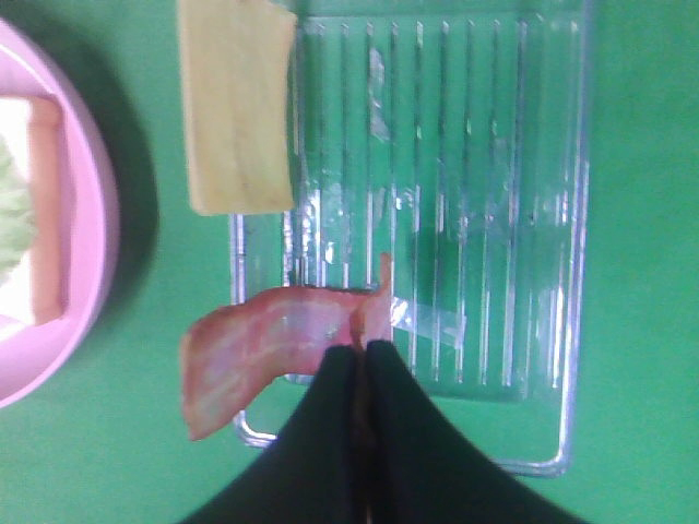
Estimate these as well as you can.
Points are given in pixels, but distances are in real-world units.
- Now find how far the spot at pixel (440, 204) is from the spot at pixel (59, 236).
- I'd say 7.3 in.
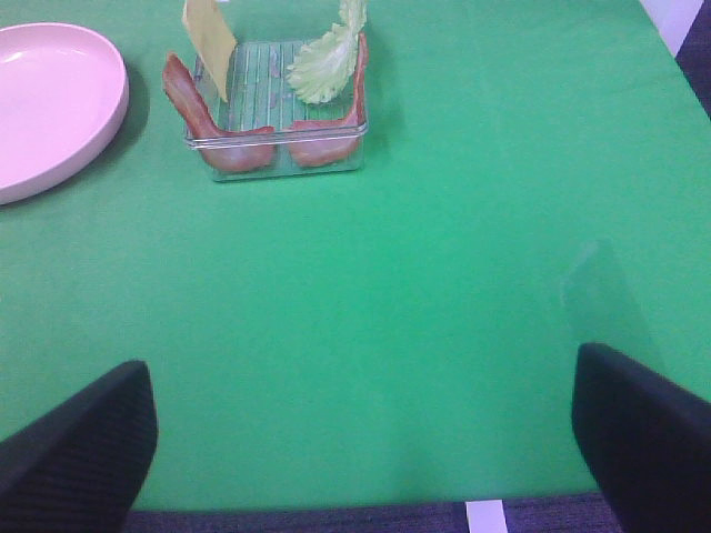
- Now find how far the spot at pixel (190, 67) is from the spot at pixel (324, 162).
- I'd say 7.3 in.
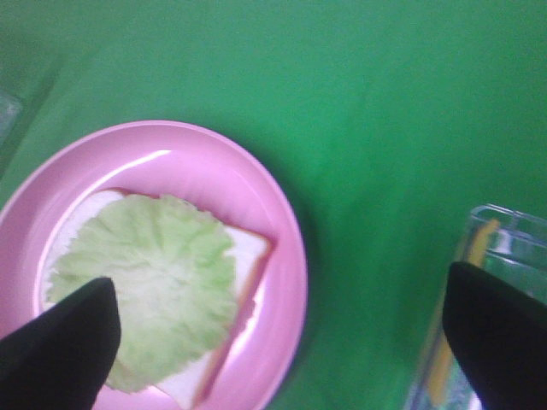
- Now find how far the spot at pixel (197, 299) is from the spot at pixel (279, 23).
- I'd say 8.1 in.
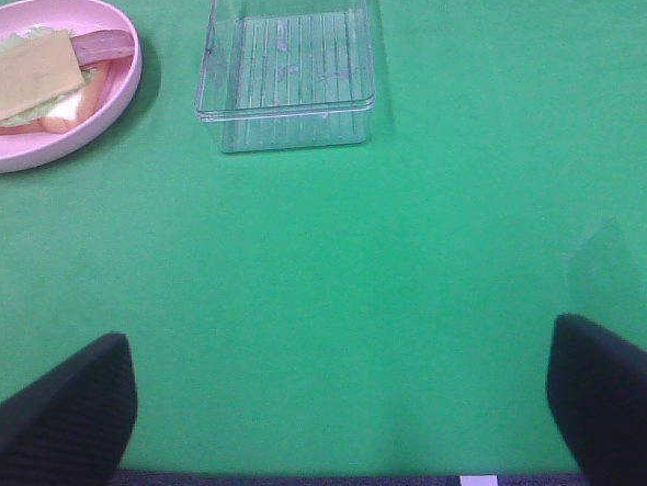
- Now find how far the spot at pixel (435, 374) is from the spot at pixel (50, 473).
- I'd say 10.5 in.
